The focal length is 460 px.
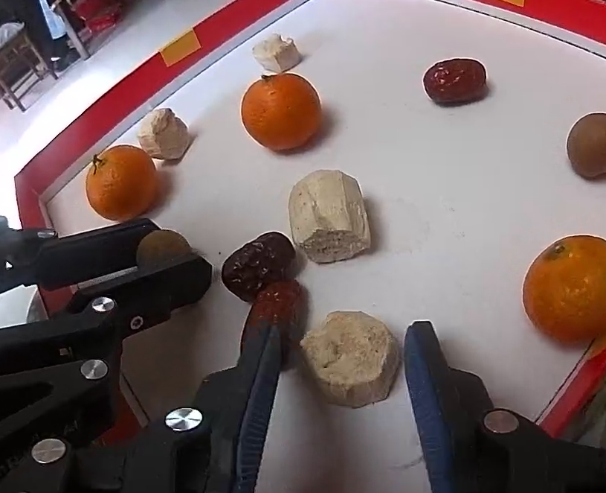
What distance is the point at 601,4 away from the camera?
158mm

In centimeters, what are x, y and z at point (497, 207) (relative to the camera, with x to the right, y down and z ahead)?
(6.8, -1.3, 15.1)

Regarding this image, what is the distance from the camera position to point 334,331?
5.11 inches

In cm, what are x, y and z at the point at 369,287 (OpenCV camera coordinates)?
(2.2, 1.4, 15.0)

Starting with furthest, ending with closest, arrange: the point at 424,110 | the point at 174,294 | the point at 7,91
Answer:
the point at 7,91 → the point at 424,110 → the point at 174,294

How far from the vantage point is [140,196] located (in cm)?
19.4

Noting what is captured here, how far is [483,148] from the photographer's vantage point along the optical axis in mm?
167

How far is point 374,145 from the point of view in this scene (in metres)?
0.18

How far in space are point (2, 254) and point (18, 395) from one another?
7.2cm

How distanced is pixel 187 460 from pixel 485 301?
0.10m

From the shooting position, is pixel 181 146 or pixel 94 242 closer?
pixel 94 242

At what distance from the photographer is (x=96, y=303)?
12.3 centimetres

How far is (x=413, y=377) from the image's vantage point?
0.348 ft

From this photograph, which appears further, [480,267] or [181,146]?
[181,146]

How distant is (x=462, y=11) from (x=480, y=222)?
0.491 ft

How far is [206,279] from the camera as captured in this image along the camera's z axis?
165 mm

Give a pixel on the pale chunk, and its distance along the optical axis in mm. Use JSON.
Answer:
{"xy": [352, 357], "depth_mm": 125}

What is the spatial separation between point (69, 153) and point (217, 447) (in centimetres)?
22.4
